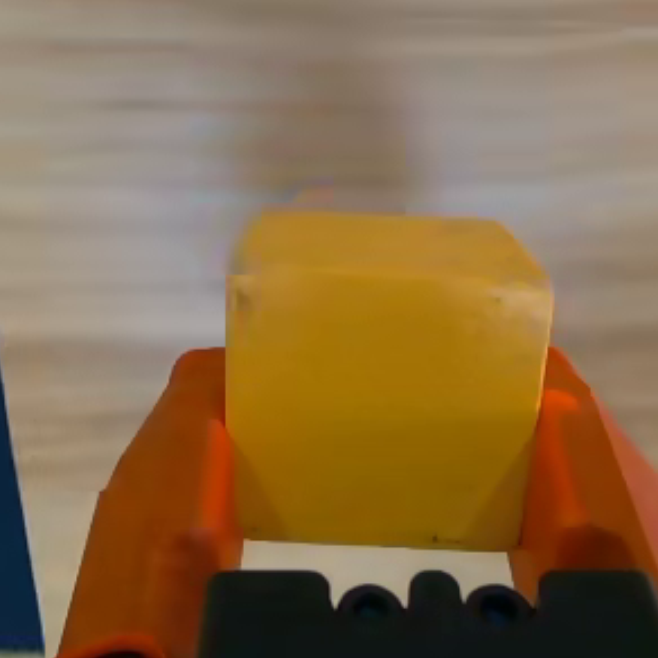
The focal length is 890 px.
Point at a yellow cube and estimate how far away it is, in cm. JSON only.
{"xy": [386, 334], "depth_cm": 11.7}
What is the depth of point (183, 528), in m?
0.10
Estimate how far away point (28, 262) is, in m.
0.21
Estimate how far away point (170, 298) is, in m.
0.22
